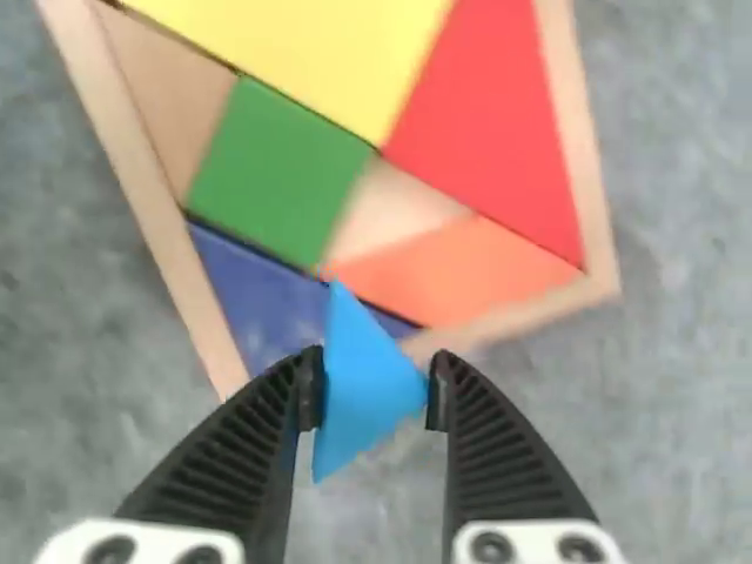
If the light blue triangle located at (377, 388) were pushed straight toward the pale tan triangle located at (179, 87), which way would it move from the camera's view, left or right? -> left
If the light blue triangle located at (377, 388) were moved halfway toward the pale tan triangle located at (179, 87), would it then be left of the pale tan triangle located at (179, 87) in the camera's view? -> no
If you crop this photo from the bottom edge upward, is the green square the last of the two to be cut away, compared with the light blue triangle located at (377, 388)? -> yes
